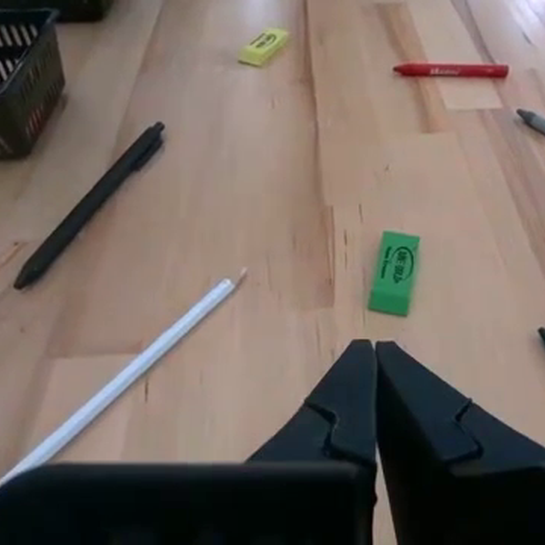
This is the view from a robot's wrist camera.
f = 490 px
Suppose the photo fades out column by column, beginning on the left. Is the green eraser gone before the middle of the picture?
No.
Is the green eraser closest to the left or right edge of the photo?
Right.
